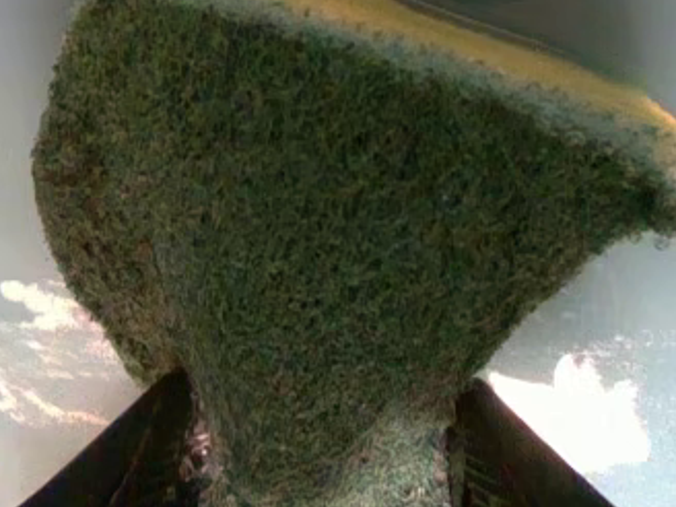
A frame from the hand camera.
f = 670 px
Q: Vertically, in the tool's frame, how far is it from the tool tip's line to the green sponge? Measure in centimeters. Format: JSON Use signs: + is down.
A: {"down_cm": -4.0}
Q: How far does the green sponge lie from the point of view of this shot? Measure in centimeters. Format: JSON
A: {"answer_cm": 7.2}
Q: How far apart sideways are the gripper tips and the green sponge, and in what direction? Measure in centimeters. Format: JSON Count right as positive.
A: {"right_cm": 0.3}
